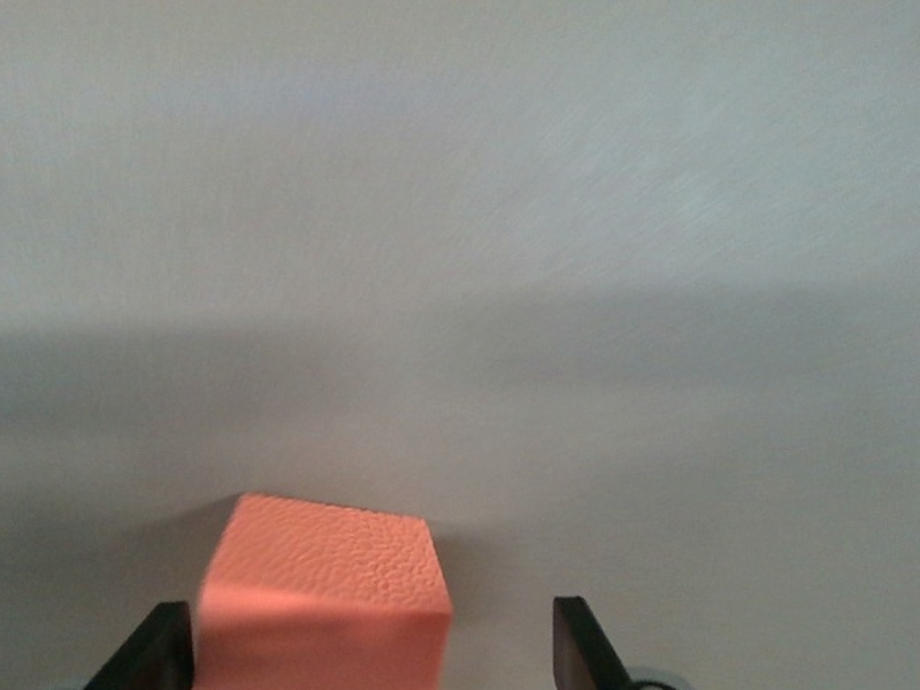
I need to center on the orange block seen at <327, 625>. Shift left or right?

left

